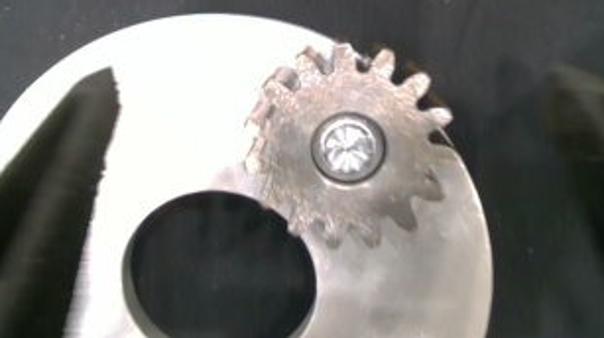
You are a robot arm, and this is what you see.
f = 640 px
The point at (241, 126) is at a depth of 0.153 meters.
Measured in 3D, the distance from the point at (268, 18) to the disc at pixel (187, 95) is 0.027 meters.
In camera coordinates, the disc at pixel (187, 95) has a depth of 0.151 meters.
The 3D distance between the point at (447, 34) and the point at (164, 315) comes to 0.105 meters.
Along the camera's viewing axis, the point at (191, 122) is 0.153 meters out.
From the point at (396, 276) to the point at (154, 321) it is 0.067 meters.
The distance from the camera to the point at (447, 34) is 0.154 meters.
The vector from the point at (241, 126) to the point at (191, 122) has a length of 0.012 meters.
